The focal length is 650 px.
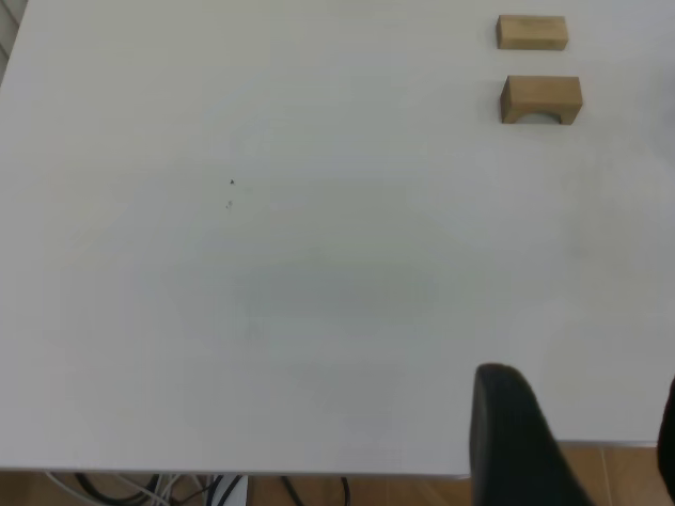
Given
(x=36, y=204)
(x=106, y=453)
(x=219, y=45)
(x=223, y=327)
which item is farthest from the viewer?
(x=219, y=45)

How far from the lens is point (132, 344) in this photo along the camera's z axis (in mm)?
479

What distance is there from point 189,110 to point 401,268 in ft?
0.772

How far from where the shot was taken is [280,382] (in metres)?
0.464

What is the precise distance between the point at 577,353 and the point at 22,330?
40.2cm

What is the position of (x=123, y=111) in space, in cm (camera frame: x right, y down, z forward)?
(-18.5, -12.3, 57.6)

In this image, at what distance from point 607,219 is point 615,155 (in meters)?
0.064

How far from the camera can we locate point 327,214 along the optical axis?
1.730ft

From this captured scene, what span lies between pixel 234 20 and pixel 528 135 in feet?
0.957

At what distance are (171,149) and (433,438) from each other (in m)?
0.316

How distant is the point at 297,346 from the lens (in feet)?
1.563

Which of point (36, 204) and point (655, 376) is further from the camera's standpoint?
point (36, 204)

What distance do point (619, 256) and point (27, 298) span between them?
45.1cm

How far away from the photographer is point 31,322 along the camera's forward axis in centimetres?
48.7

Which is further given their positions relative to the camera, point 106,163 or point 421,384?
point 106,163

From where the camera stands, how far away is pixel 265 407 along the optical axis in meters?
0.456

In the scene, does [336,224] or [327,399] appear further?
[336,224]

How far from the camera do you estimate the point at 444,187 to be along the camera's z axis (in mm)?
538

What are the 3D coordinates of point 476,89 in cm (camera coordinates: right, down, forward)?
(12.4, -14.6, 58.4)

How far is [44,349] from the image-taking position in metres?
0.478

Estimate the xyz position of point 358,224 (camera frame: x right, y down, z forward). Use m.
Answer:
(0.017, -0.023, 0.522)

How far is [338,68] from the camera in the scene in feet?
1.957

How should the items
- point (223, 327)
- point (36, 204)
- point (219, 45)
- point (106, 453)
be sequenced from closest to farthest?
1. point (106, 453)
2. point (223, 327)
3. point (36, 204)
4. point (219, 45)
